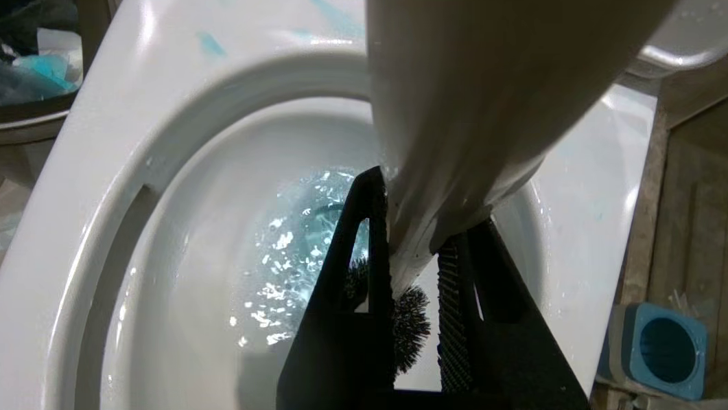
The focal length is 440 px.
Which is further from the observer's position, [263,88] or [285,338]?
[285,338]

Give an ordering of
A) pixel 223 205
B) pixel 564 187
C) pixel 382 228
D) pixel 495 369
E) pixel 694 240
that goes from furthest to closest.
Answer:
pixel 694 240
pixel 223 205
pixel 564 187
pixel 382 228
pixel 495 369

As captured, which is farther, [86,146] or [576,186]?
[576,186]

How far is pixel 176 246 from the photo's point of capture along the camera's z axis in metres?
0.351

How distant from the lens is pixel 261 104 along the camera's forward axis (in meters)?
0.346

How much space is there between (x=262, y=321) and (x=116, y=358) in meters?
0.127

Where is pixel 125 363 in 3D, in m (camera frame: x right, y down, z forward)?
(-0.160, 0.107, 0.294)

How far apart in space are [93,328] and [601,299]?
13.03 inches

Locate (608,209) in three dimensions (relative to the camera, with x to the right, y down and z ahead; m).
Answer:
(0.176, 0.003, 0.315)

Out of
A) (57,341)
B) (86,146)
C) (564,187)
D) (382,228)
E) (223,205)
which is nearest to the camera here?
(382,228)

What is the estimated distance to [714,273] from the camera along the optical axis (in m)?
0.739

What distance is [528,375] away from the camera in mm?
71

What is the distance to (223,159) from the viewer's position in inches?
14.38

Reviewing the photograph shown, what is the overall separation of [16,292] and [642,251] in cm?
79.7

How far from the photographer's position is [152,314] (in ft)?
1.062

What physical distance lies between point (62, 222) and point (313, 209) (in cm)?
23.7

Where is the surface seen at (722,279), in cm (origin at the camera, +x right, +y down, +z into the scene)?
(61.4, 12.8, 73.8)

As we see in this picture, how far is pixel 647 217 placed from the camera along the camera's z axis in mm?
726

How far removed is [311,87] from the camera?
35.3 centimetres

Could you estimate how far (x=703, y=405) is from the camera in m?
0.537

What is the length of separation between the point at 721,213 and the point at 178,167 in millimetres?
907

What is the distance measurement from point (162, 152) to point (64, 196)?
2.45 inches
